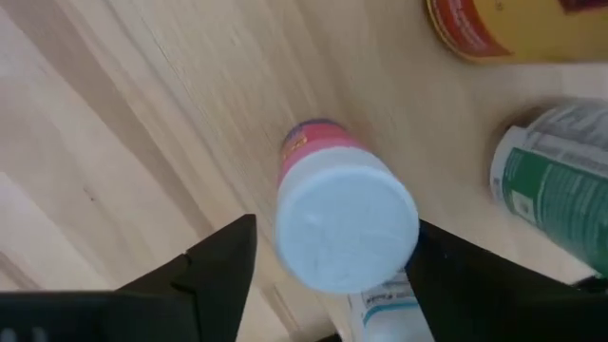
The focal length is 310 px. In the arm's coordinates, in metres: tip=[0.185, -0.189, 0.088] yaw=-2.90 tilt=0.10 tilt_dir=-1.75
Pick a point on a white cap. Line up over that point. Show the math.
White cap: at (347, 223)
Where the gripper would land: (332, 225)
Error right in the picture ≈ -0.001 m
Error up in the picture ≈ 0.014 m
Picture right, in the arm's axes = (cos(yaw), sin(yaw)) = (cos(-2.90), sin(-2.90)) = (-0.971, -0.239)
Picture up, in the arm's axes = (-sin(yaw), cos(yaw)) = (0.239, -0.971)
Move = error right × picture right + error up × picture up = -0.001 × (-0.971, -0.239) + 0.014 × (0.239, -0.971) = (0.004, -0.013) m
Target = tip + move = (0.185, -0.189) + (0.004, -0.013) = (0.189, -0.202) m
Distance to move = √(0.004² + (-0.013)²) = 0.014 m
Already lined up (within 0.02 m)? 0.014 < 0.02, so yes
